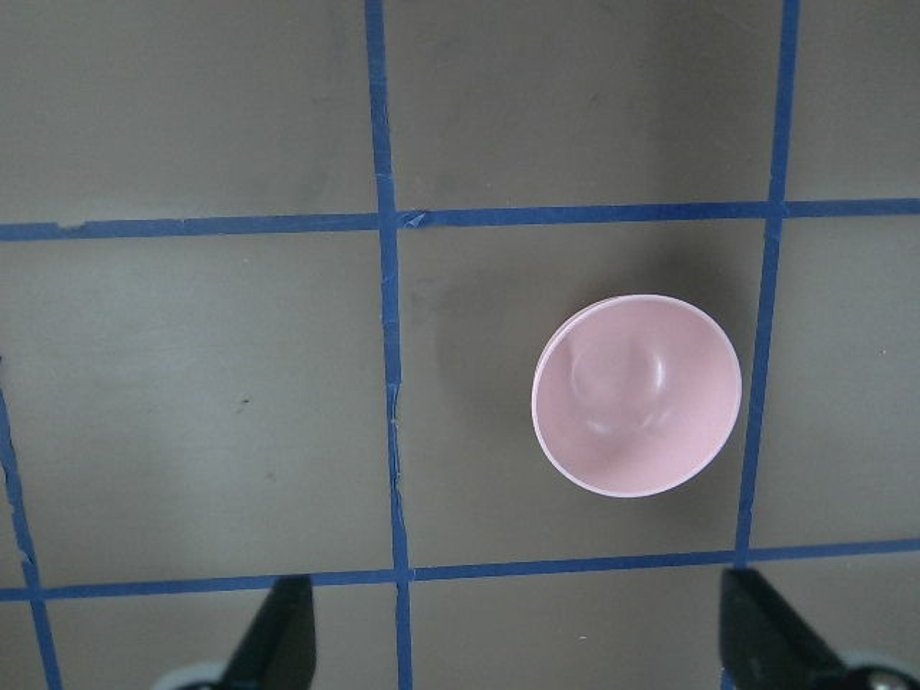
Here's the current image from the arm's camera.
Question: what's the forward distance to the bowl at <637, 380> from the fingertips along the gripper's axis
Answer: ~10.4 in.

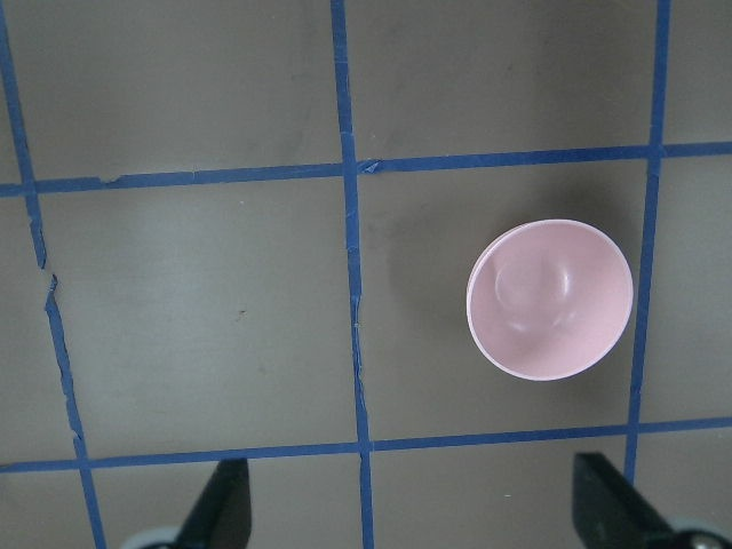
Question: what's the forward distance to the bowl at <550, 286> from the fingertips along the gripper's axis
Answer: ~10.6 in.

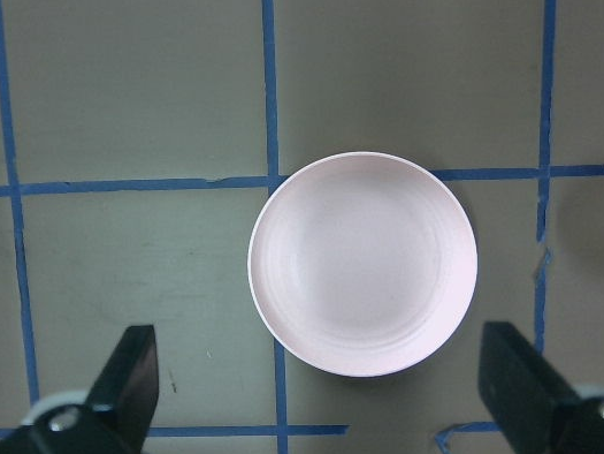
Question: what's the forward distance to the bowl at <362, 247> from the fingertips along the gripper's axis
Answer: ~12.7 in.

